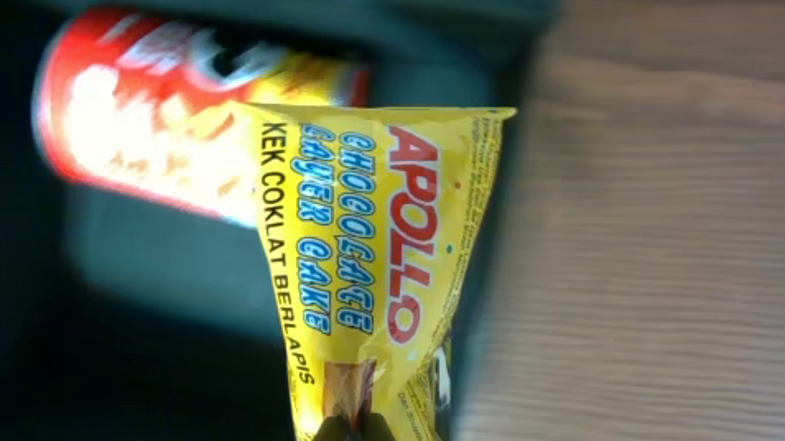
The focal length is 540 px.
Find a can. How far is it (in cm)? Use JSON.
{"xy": [143, 79], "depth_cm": 17.7}
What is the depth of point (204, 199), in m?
0.191
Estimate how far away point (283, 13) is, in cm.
18.0
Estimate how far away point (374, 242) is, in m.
0.099
